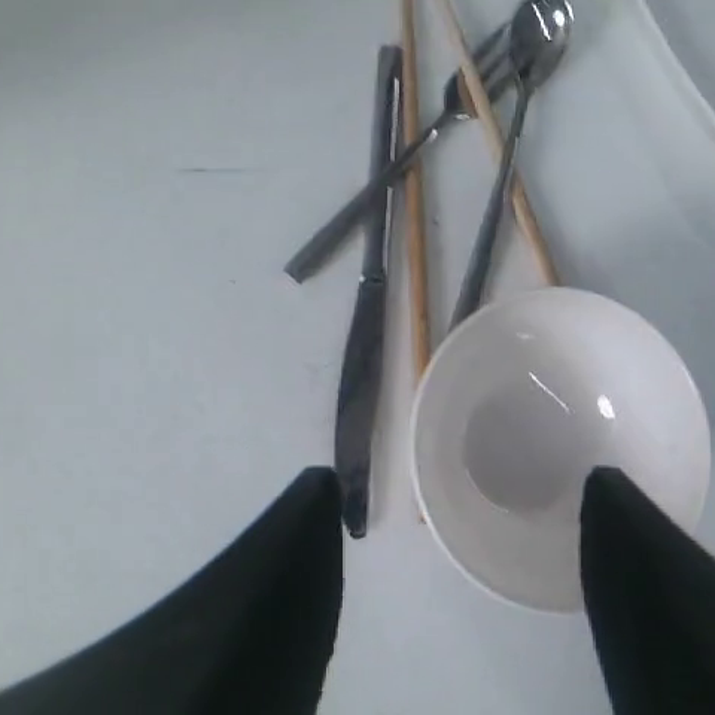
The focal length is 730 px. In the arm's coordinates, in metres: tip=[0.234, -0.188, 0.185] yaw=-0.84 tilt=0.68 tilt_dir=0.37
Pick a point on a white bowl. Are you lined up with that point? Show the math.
White bowl: pixel (553, 386)
Spot straight below the gripper: (334, 525)
Error right in the picture ≈ 0.081 m
Error up in the picture ≈ 0.053 m
Picture right, in the arm's axes = (cos(yaw), sin(yaw)) = (cos(-0.84), sin(-0.84)) = (0.667, -0.745)
Picture up, in the arm's axes = (-sin(yaw), cos(yaw)) = (0.745, 0.667)
Move = error right · picture right + error up · picture up = 0.081 · (0.667, -0.745) + 0.053 · (0.745, 0.667) = (0.094, -0.025) m
Goal = tip + move = (0.234, -0.188) + (0.094, -0.025) = (0.328, -0.213) m
Distance to move = √(0.094² + (-0.025)²) = 0.097 m
Lined up (within 0.02 m)? 0.097 ≥ 0.02, so no
